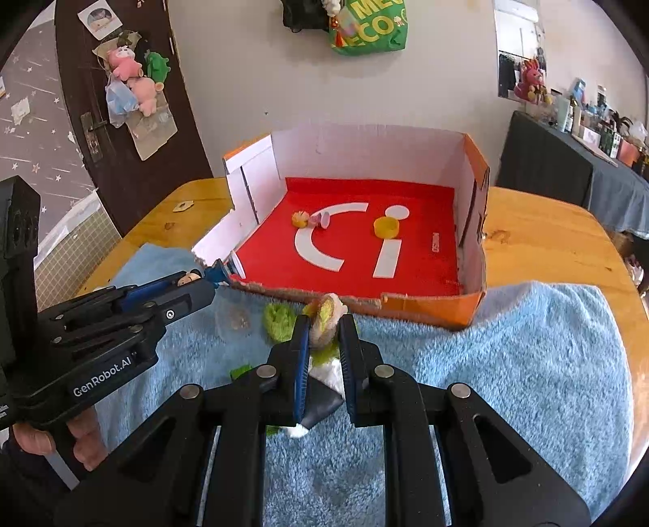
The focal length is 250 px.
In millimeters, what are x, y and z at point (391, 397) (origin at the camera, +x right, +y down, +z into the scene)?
(20, 40, 62)

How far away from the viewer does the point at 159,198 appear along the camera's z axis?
3.819 ft

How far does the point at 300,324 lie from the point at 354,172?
0.931 feet

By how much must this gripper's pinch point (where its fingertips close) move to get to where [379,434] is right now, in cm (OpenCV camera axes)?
(3.7, 8.2, 0.6)

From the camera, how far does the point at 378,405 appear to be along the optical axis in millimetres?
63

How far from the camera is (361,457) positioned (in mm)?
125

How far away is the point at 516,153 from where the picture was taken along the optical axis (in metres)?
0.83

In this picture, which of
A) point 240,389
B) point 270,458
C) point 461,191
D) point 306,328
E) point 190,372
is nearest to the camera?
point 240,389

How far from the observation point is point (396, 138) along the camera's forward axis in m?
0.28

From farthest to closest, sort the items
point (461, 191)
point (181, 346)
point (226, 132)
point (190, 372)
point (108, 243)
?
point (226, 132)
point (108, 243)
point (461, 191)
point (181, 346)
point (190, 372)

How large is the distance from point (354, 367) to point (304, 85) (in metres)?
1.33

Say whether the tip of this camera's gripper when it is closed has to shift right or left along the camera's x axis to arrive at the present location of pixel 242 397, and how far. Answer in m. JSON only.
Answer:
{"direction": "left", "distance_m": 0.024}

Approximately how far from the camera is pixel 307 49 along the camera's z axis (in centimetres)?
89.2

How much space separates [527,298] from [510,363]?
6.3cm

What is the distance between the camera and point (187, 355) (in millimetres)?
202

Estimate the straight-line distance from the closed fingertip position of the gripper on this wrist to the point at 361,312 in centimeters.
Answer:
6.9

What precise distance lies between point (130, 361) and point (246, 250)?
231mm

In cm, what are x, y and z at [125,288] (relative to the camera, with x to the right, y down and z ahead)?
(-13.7, 2.1, 13.3)

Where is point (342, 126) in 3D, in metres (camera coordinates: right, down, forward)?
(0.027, -0.177, 0.301)

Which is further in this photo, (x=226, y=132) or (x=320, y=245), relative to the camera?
(x=226, y=132)

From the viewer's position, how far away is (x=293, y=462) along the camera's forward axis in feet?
0.42

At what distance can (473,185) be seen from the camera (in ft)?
0.68

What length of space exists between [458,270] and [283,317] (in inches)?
6.78

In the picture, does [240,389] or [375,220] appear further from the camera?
[375,220]

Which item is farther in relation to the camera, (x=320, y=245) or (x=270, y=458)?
(x=320, y=245)

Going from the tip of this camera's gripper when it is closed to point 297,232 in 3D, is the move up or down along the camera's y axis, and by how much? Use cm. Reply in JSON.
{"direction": "up", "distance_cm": 7.0}

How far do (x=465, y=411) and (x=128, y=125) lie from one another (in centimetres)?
145.1
